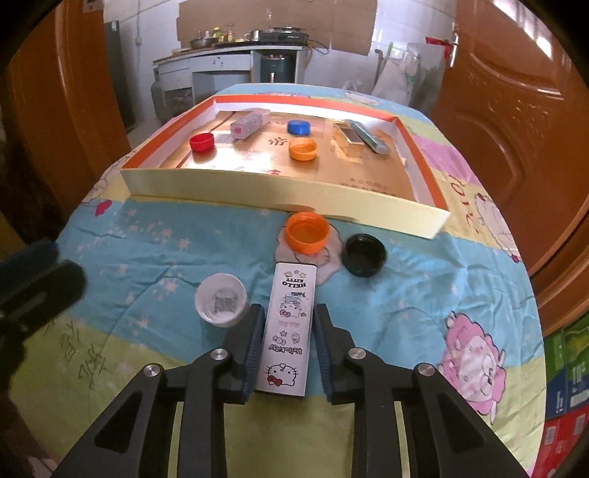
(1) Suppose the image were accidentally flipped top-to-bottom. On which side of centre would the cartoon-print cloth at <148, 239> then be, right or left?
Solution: Left.
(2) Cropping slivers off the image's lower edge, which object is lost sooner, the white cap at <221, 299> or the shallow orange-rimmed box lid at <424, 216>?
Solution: The white cap.
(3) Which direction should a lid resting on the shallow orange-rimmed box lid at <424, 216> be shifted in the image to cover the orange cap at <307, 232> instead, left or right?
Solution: Left.
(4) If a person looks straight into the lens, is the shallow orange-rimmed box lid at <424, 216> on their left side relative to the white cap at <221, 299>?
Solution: Yes.
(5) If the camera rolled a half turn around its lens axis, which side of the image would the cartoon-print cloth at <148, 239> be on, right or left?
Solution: Right.
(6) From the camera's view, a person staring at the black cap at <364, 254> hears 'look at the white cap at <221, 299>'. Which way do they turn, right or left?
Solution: Left.
